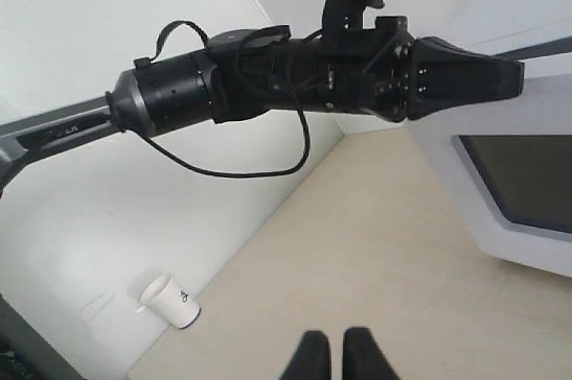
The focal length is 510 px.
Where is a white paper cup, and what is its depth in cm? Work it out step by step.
Location: (165, 298)
Edge pixels: (147, 286), (187, 326)
Size in the image = √((187 − 147)² + (326 − 286)²) = 57 px
Actual size ≈ 10.4 cm
Depth = focal length × actual size ÷ size in the image = 510 × 10.4 ÷ 57 = 93.1 cm
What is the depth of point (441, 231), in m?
0.745
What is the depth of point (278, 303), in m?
0.851
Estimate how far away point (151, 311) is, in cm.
99.4
